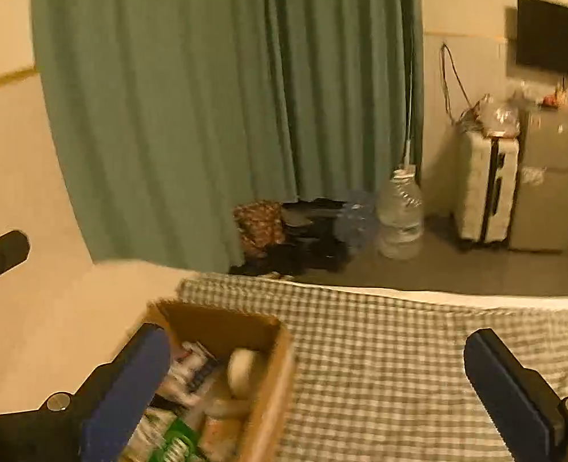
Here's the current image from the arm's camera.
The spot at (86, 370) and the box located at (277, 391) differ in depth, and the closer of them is the box located at (277, 391).
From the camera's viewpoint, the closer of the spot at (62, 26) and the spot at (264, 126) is the spot at (62, 26).
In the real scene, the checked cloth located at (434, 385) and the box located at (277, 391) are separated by 24.6 centimetres, point to point.
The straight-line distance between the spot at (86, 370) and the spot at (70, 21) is 83.9 centimetres.
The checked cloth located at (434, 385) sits 46.7 centimetres from the camera.
